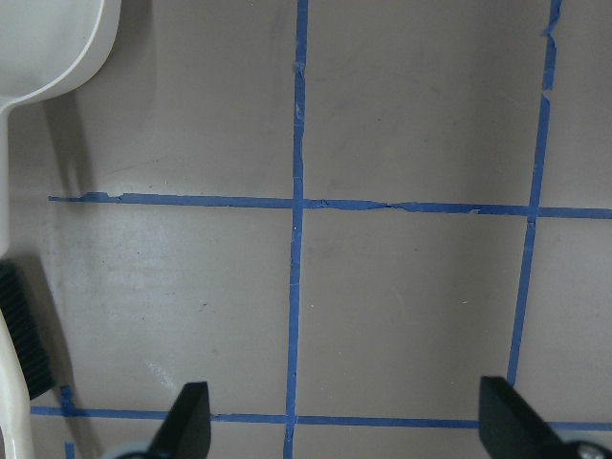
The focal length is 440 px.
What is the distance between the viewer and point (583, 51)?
41.9 cm

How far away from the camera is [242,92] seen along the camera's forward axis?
16.80 inches

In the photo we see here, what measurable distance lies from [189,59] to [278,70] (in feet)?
0.28

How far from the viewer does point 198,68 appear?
42.3 cm

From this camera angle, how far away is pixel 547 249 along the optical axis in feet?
1.49

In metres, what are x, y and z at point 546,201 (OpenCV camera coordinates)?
(0.239, -0.028, 0.446)

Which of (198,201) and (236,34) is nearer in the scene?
(236,34)

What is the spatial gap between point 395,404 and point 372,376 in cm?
4.3

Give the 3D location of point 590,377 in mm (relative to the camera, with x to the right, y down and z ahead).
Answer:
(308, 161, 482)

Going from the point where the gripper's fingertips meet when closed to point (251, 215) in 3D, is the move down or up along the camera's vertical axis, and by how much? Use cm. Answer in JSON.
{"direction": "up", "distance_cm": 7.2}

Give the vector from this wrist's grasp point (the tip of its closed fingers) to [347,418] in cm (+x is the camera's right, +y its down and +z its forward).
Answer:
(3.2, 15.1, 33.1)

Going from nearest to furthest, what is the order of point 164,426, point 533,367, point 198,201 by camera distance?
point 164,426 < point 198,201 < point 533,367

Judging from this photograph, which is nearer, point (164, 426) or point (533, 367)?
point (164, 426)

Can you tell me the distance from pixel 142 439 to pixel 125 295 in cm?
16.8

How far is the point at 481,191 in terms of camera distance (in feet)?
1.46

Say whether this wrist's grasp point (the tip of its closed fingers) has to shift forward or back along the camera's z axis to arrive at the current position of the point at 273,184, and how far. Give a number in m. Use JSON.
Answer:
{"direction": "forward", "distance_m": 0.283}

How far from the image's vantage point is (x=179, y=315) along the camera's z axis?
1.538 ft

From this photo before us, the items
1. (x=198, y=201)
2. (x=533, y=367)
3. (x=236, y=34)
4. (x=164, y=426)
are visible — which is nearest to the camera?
(x=164, y=426)

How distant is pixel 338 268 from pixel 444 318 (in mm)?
125

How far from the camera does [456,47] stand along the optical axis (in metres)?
0.42

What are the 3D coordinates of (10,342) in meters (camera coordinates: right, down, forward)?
(-0.272, 0.104, 0.405)

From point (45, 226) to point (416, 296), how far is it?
38.8 centimetres

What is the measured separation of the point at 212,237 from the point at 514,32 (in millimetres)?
351

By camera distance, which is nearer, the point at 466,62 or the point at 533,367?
the point at 466,62

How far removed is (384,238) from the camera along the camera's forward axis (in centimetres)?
45.3

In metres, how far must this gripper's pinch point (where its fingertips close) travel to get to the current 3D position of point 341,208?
0.30

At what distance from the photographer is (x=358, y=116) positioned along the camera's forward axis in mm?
431
